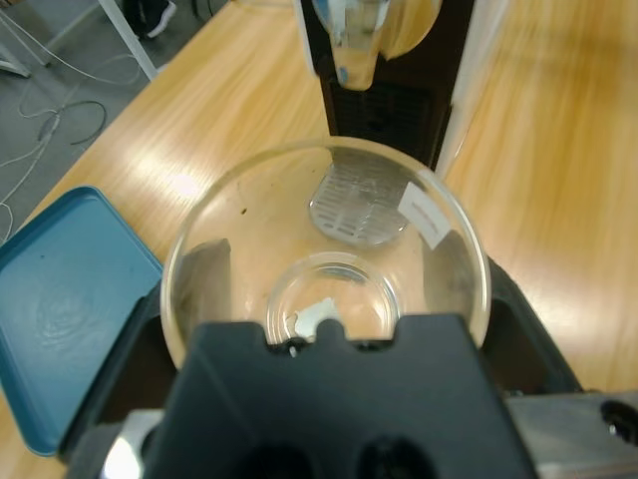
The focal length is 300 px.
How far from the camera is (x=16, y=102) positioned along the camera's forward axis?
180.0 cm

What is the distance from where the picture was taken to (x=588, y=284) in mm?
228

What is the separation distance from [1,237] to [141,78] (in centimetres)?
109.3

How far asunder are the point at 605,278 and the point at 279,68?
417 millimetres

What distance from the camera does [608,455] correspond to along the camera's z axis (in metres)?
0.04

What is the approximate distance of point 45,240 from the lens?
1.049ft

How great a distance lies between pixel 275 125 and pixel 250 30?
206 mm

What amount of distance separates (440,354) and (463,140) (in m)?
0.31

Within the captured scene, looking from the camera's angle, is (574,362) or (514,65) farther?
(514,65)

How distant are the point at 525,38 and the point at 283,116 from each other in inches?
12.07

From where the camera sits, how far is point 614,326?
213 millimetres

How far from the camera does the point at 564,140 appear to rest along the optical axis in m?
0.28

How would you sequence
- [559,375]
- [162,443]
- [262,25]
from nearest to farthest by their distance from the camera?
[162,443]
[559,375]
[262,25]

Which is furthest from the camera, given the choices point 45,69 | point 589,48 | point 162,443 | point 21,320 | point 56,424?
point 45,69

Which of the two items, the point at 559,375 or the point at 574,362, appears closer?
the point at 559,375

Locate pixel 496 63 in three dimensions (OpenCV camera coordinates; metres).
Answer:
(0.197, -0.225, 0.337)

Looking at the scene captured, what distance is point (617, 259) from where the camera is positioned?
23.2 centimetres

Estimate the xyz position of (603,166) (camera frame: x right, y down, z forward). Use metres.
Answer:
(0.255, -0.085, 0.266)

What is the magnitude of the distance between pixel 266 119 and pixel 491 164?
25.1 cm

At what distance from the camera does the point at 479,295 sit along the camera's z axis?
0.274 ft

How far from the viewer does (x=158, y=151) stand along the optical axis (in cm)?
35.5

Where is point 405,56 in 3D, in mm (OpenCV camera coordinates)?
(43, -109, 160)

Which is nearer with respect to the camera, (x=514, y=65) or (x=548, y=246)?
(x=548, y=246)
